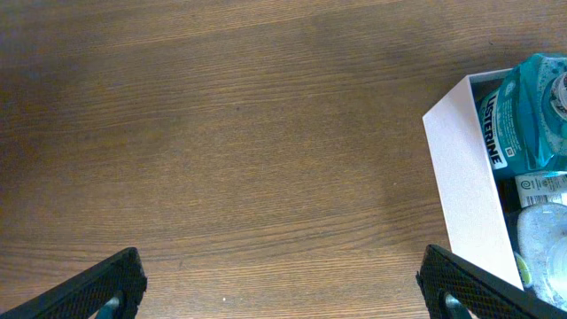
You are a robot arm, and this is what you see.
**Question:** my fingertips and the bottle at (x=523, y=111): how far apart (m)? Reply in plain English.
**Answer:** The bottle at (x=523, y=111) is 0.186 metres away.

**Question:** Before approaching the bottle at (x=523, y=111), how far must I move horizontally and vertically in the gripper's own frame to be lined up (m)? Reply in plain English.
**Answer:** It's 0.152 metres to the right and 0.021 metres up in the gripper's frame.

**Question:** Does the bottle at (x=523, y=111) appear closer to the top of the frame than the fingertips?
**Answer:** Yes.

